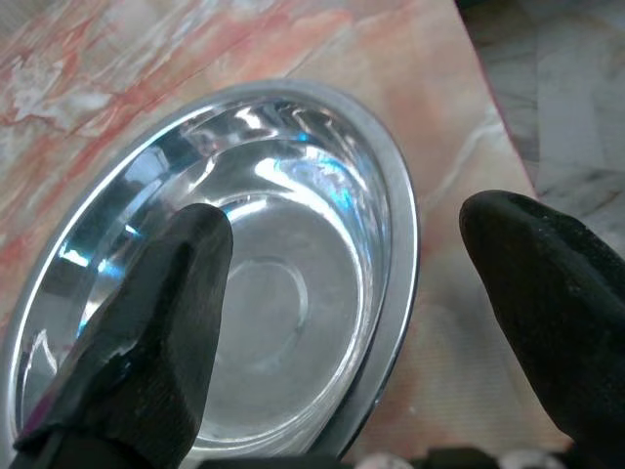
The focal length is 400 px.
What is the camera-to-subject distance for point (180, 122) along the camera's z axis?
0.519 ft

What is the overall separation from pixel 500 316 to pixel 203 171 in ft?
0.43

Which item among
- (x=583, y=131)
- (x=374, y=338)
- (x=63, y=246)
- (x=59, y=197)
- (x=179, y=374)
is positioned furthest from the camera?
(x=583, y=131)

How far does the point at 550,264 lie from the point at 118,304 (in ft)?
0.24

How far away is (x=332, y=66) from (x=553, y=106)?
37.65 inches

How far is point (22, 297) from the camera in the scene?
15.1 cm

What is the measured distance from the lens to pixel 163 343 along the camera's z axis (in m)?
0.06

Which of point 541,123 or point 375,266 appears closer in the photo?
point 375,266

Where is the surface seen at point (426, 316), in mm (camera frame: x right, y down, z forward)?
(36, 26, 116)

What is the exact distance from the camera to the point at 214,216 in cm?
9.3

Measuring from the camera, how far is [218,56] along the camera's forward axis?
0.29m

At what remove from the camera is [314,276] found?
143mm

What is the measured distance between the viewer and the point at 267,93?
0.474ft

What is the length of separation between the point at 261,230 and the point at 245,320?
41 millimetres

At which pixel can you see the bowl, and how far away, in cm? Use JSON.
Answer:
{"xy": [265, 294], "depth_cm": 15.0}

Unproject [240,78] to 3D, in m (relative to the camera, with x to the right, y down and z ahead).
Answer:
(-0.044, -0.100, 0.259)

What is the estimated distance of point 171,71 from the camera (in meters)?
0.32

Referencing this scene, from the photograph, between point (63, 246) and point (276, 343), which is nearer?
point (276, 343)
